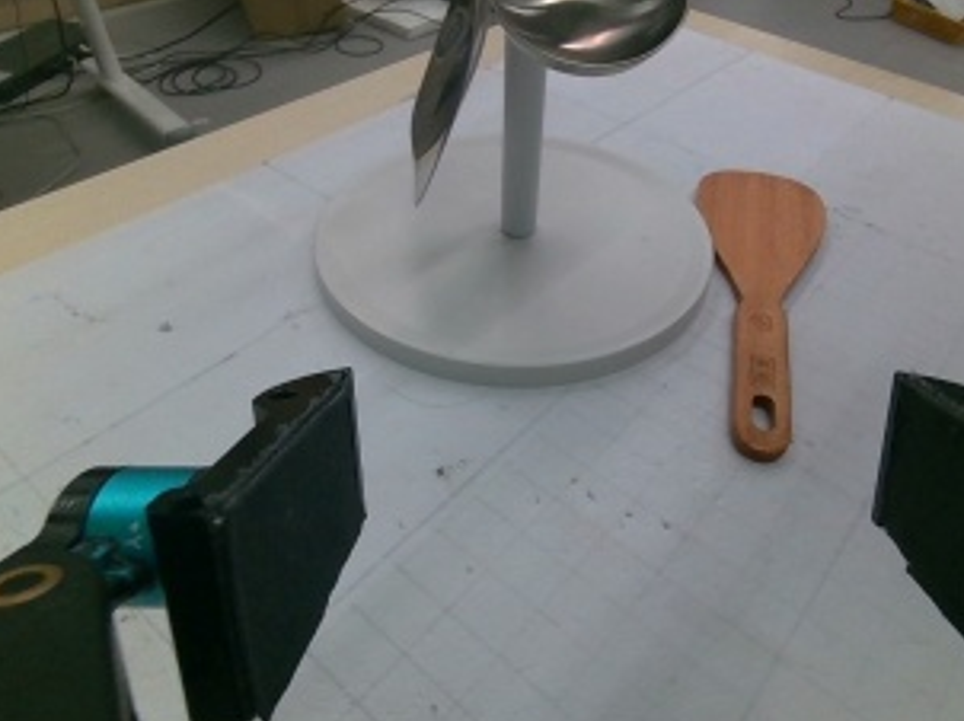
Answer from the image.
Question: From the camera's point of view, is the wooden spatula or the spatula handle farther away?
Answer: the wooden spatula

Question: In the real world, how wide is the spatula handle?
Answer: 24 mm

